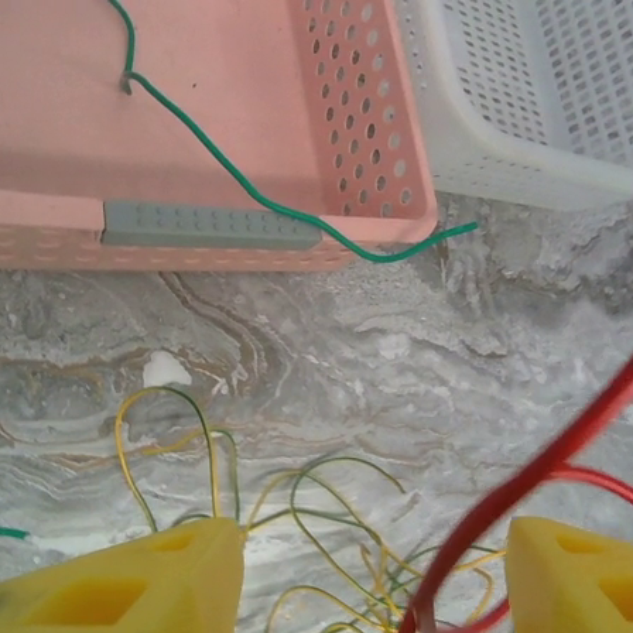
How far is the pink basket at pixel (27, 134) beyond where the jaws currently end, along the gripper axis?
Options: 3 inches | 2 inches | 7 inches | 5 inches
7 inches
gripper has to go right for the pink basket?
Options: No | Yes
No
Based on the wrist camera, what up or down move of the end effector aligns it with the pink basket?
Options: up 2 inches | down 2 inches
up 2 inches
